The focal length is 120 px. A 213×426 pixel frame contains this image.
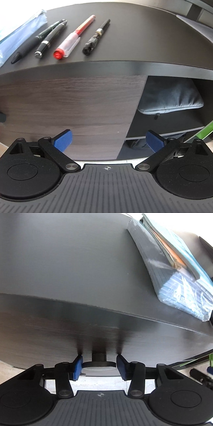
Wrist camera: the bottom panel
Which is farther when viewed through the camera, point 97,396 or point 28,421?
point 97,396

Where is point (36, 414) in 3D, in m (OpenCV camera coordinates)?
(-0.031, 0.042, 0.035)

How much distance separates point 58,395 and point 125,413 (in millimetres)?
37

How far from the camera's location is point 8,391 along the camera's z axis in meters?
0.043

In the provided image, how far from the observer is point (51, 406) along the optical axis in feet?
0.142

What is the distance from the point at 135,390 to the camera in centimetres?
6.1

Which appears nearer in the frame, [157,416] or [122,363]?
[157,416]

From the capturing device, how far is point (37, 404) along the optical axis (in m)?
0.042

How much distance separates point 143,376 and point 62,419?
0.197 ft

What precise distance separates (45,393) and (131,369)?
0.074 m

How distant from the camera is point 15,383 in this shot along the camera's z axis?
0.052m

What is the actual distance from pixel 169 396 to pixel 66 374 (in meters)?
0.069

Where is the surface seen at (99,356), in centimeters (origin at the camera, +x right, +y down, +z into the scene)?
(-0.7, 4.1, 13.0)

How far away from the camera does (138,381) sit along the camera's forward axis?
0.069 metres

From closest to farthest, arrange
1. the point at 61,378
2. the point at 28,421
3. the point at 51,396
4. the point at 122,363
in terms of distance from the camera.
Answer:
the point at 28,421
the point at 51,396
the point at 61,378
the point at 122,363

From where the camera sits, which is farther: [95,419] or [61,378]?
[61,378]

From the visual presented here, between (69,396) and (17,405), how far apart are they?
0.030 meters

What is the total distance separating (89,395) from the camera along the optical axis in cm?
5.5

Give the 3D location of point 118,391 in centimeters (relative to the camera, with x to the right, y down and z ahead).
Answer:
(0.7, 4.0, 5.9)

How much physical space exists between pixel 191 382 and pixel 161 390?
2.4cm

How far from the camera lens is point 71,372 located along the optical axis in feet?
0.308

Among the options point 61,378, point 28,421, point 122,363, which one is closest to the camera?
point 28,421

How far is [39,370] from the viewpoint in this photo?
0.249 ft
